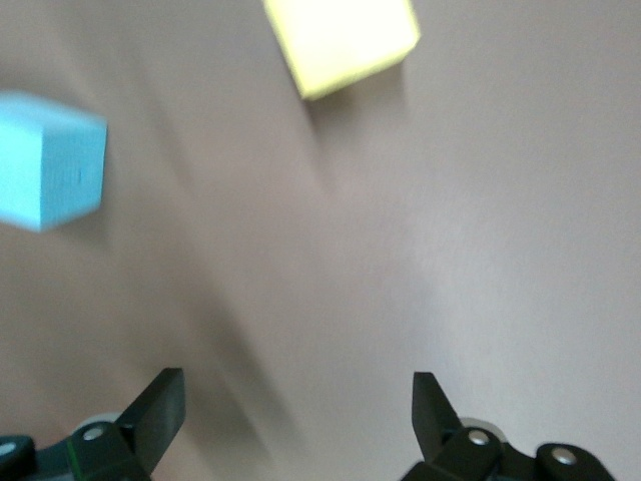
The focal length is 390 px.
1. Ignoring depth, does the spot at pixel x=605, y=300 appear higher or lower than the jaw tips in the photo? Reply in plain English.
In the photo, the spot at pixel x=605, y=300 appears higher than the jaw tips.
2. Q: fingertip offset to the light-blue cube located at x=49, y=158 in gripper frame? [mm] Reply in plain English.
The fingertips will meet the light-blue cube located at x=49, y=158 after a gripper-frame move of 146 millimetres left, 106 millimetres up and 65 millimetres forward.
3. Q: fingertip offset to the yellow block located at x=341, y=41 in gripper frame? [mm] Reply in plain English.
The fingertips will meet the yellow block located at x=341, y=41 after a gripper-frame move of 19 millimetres right, 156 millimetres up and 33 millimetres forward.
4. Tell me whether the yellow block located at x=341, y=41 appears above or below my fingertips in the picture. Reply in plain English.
In the picture, the yellow block located at x=341, y=41 is above the fingertips.
